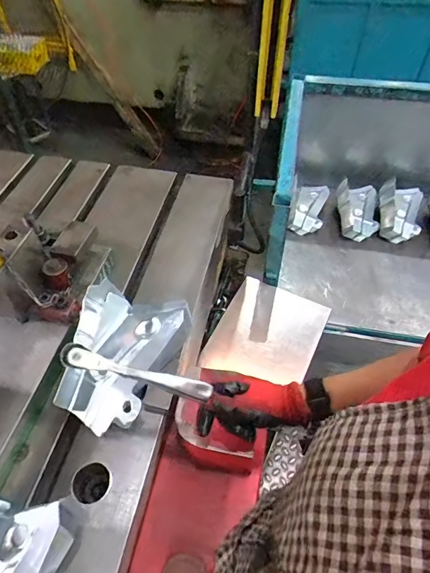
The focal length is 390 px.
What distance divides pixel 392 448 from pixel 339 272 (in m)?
1.07

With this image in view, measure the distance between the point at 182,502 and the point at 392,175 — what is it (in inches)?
55.41

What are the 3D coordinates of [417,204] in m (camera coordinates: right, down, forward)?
(0.685, -0.276, 1.333)

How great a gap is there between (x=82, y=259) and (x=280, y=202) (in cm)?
44.7

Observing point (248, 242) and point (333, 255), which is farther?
point (333, 255)

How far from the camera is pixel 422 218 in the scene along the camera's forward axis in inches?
51.92

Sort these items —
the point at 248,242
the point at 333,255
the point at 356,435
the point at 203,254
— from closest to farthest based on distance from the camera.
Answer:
the point at 356,435 < the point at 203,254 < the point at 248,242 < the point at 333,255

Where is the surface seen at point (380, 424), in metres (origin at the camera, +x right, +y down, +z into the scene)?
(0.106, 0.089, 0.254)

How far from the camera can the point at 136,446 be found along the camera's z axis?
0.56 meters

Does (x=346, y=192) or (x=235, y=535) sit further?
(x=346, y=192)

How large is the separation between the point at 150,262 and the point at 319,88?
0.90 metres

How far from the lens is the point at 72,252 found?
2.207 ft

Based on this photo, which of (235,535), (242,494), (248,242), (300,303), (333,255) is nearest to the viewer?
(235,535)

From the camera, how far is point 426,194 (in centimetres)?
132.9

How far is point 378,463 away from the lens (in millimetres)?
239

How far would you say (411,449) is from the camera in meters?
0.23

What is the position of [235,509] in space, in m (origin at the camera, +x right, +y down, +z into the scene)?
(0.029, 0.318, 0.562)

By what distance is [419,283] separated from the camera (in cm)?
121.4

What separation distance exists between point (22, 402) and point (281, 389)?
1.177 ft

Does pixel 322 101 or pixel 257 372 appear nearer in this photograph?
pixel 257 372

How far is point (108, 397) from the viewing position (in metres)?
0.55

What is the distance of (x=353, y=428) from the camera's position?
0.27 metres

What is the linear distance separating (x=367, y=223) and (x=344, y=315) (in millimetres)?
381
